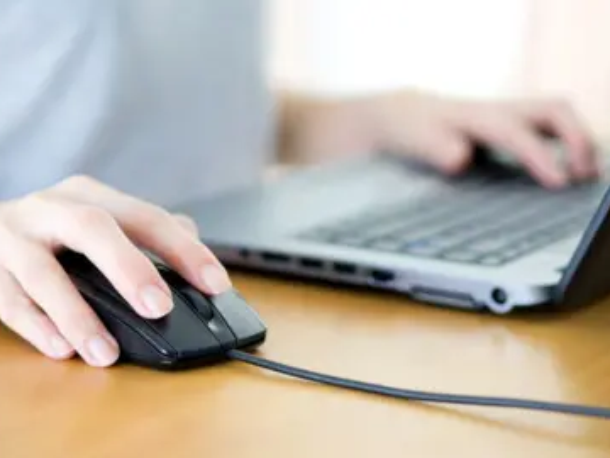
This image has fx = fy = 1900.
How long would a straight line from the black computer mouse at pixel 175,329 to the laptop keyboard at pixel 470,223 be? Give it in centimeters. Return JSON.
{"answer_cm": 29.2}
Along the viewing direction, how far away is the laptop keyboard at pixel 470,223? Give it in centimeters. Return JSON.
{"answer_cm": 120.2}
